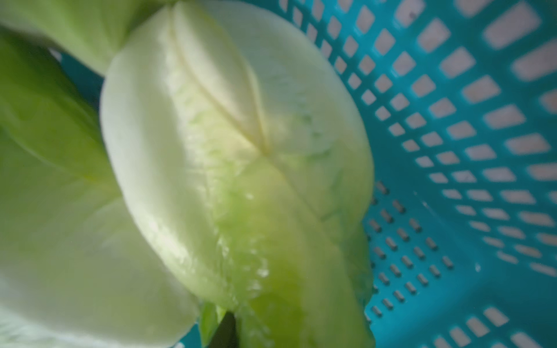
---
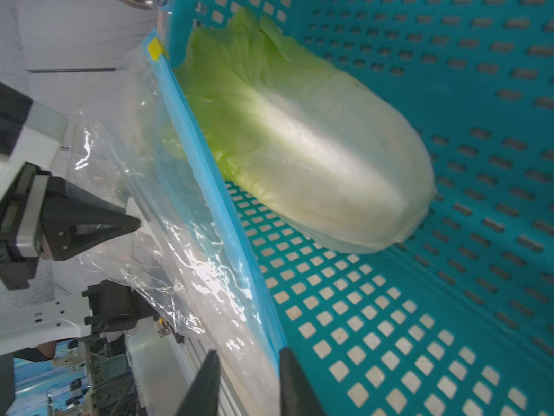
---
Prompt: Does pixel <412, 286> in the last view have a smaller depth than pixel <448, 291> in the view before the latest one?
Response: No

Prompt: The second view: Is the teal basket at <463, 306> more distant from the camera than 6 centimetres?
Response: Yes

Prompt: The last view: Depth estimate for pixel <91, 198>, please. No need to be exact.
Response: About 19 centimetres

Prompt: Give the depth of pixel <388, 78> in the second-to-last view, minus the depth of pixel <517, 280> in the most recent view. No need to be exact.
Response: -5 centimetres

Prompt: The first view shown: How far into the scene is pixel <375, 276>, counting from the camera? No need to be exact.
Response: About 13 centimetres

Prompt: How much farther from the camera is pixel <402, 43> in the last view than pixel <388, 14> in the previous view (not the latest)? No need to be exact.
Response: 9 centimetres

